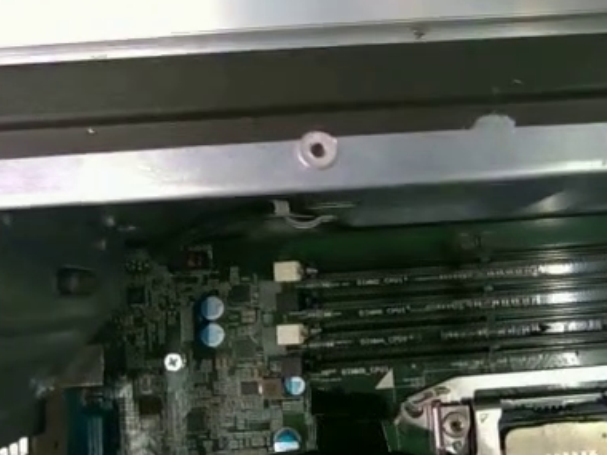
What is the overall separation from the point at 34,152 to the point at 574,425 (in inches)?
7.96

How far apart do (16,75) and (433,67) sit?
5.5 centimetres

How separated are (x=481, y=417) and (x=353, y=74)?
17.0 cm

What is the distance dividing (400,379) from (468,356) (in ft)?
0.085

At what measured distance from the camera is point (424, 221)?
0.231m

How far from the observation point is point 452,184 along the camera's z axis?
84 millimetres

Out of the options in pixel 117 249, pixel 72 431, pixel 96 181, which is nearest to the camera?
pixel 96 181

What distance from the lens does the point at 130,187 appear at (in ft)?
0.268

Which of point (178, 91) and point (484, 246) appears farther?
point (484, 246)

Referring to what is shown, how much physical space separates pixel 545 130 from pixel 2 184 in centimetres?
7.1

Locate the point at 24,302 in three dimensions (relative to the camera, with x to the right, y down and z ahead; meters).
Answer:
(-0.055, 0.015, 0.126)

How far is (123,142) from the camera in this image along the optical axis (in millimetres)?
82

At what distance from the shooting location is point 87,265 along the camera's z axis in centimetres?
15.8

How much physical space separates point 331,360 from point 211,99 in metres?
0.160

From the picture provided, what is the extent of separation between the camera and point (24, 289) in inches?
4.89

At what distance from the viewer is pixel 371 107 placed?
8.2 centimetres

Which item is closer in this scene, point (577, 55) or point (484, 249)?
point (577, 55)

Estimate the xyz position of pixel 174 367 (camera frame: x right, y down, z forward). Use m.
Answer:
(-0.045, 0.049, 0.227)

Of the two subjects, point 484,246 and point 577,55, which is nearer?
point 577,55

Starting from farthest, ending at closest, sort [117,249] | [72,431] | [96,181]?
[72,431], [117,249], [96,181]

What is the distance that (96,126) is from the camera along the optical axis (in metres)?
0.082

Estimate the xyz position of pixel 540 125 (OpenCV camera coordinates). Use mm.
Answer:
(31, -14, 82)

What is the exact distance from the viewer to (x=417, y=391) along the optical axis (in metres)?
0.227
